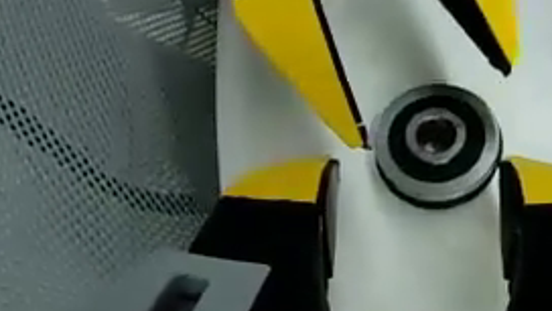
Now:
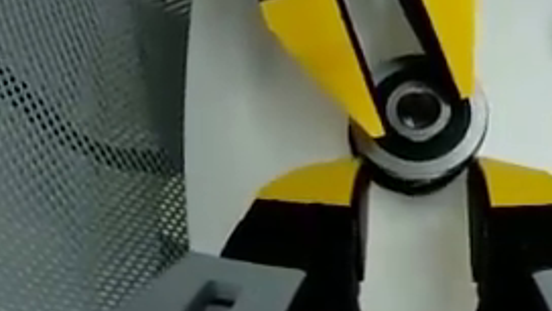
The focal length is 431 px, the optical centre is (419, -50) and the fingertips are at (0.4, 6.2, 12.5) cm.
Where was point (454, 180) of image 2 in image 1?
[478, 194]
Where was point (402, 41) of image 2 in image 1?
[417, 74]
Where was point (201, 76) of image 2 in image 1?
[229, 114]
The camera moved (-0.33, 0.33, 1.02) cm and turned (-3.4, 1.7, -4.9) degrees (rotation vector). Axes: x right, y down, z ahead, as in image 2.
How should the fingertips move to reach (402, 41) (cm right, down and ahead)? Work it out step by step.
Same point in image 1: (417, 74)
Lens distortion: small
Corrected for the turn = (417, 74) rotated by (3.4, -1.7, 4.9) degrees = (395, 46)
Parallax in x = 395 - 402 = -7 px, too small to triangulate
Depth by eye ≈ 16.0 cm
Right of the camera = (x - centre x) * depth / focal length = (402 - 419) * 16.0 / 431 = -0.6 cm
Down from the camera = (y - centre y) * depth / focal length = (41 - (-50)) * 16.0 / 431 = 3.4 cm
From the fingertips = (right, down, depth) - fingertips = (-0.6, 3.4, 16.0) - (0.4, 6.2, 12.5) = (-1.0, -2.8, 3.5) cm
Between the fingers? no
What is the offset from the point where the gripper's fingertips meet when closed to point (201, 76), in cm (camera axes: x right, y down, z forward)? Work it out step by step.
Same point in image 1: (229, 114)
Lens distortion: too large to triangulate
Depth by eye ≈ 14.8 cm
Right of the camera ≈ -8.5 cm
Down from the camera ≈ 4.9 cm
From the fingertips = (right, down, depth) - fingertips = (-8.5, 4.9, 14.8) - (0.4, 6.2, 12.5) = (-8.9, -1.3, 2.3) cm
Between the fingers? no
